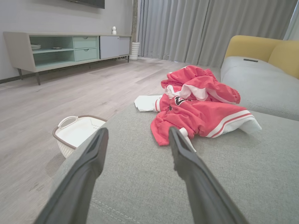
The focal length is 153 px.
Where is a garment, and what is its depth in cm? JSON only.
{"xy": [200, 112], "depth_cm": 31.5}
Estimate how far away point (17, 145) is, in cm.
81.9
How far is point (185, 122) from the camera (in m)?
0.305
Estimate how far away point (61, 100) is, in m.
1.367
